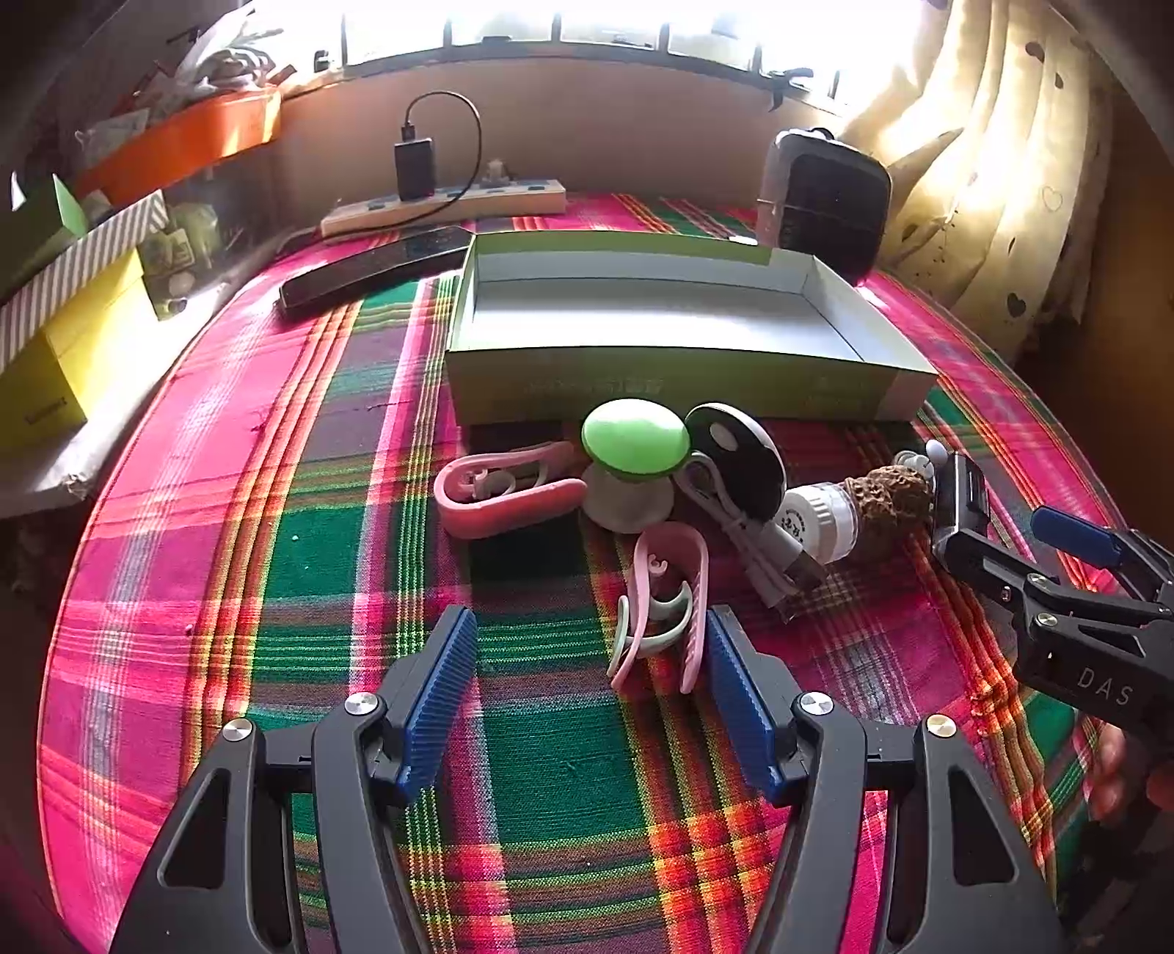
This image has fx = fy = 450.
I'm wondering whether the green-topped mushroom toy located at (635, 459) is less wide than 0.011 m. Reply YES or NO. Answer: NO
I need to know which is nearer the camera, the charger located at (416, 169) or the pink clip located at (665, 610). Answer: the pink clip
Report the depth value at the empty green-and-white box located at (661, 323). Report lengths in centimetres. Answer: about 23.9 cm
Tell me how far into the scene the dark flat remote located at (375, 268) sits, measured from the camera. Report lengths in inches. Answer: about 10.5 in
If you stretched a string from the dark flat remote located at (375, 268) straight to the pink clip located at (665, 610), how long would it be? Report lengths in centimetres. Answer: about 29.7 cm
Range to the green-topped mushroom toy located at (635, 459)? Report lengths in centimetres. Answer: about 12.9 cm
